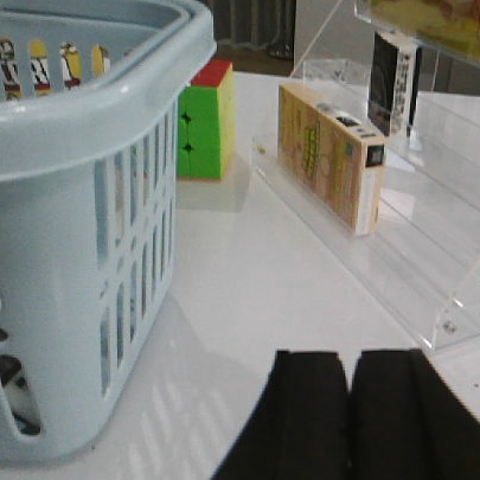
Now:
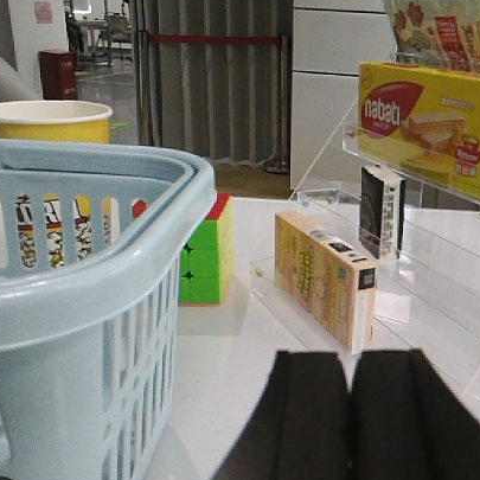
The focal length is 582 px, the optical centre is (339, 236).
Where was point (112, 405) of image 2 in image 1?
[108, 262]
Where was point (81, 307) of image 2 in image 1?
[66, 142]
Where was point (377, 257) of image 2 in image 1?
[387, 134]
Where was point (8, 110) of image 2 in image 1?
out of view
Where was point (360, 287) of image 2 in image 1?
[368, 164]
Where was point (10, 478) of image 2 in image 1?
[2, 329]
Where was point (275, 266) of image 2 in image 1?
[278, 143]
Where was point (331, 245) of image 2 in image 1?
[338, 120]
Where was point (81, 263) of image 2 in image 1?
[65, 94]
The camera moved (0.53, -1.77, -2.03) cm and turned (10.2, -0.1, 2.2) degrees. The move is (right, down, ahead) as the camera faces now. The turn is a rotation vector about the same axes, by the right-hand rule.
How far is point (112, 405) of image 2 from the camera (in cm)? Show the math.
Match in image 1: (108, 262)
Lens distortion: small
Without the rotation = (108, 262) rotated by (-10.2, 0.1, -2.2) degrees = (106, 377)
Parallax in y = 377 - 405 = -28 px
Pixels from centre = 377 - 236 = 141 px
Depth = (focal length * move down - pixels from centre * move ahead) / parallax = (582 * (-1.77) - 141 * (-2.03)) / (-28) = (-1030.14 - (-286.23)) / (-28) = -743.91 / (-28) = 26.6 cm
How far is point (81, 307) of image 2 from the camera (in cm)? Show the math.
Match in image 1: (66, 142)
Lens distortion: small
Without the rotation = (66, 142) rotated by (-10.2, 0.1, -2.2) degrees = (69, 257)
Parallax in y = 257 - 307 = -50 px
Pixels from centre = 257 - 236 = 21 px
Depth = (focal length * move down - pixels from centre * move ahead) / parallax = (582 * (-1.77) - 21 * (-2.03)) / (-50) = (-1030.14 - (-42.63)) / (-50) = -987.51 / (-50) = 19.8 cm
